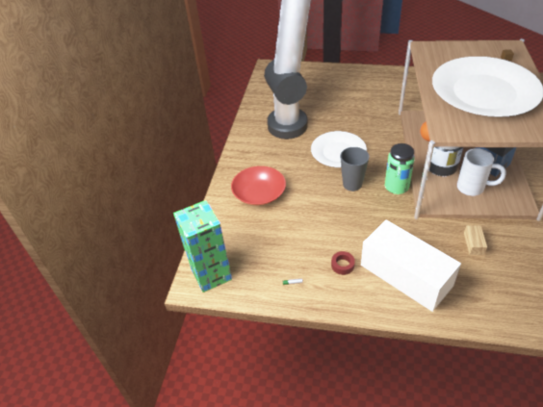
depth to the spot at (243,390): 175 cm
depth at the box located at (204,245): 101 cm
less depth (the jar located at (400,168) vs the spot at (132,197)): The jar located at (400,168)
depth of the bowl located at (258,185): 133 cm
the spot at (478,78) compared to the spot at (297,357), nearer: The spot at (478,78)
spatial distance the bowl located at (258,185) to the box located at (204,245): 35 cm
